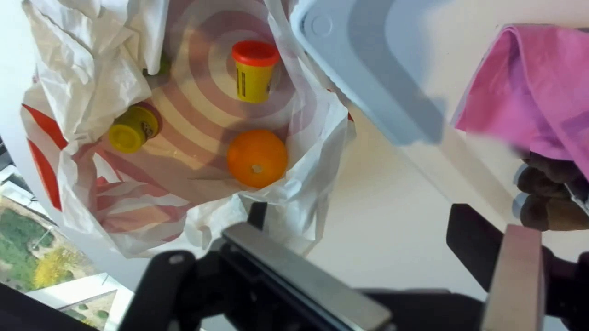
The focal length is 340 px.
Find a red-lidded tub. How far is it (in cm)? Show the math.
Location: (254, 80)
Endpoints: (255, 40), (255, 103)
Size in the image = 103 - 40 = 63 px
True size ≈ 6.9 cm
Depth = focal length · true size / size in the image = 340 · 6.9 / 63 = 37.2 cm
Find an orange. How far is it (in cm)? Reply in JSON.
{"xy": [257, 156], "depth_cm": 41.2}
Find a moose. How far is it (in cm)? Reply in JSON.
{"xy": [545, 213], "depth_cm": 27.4}
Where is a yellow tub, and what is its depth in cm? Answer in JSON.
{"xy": [130, 130], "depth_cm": 38.9}
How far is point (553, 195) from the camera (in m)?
0.265
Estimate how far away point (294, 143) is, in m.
0.438
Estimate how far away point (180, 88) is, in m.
0.419
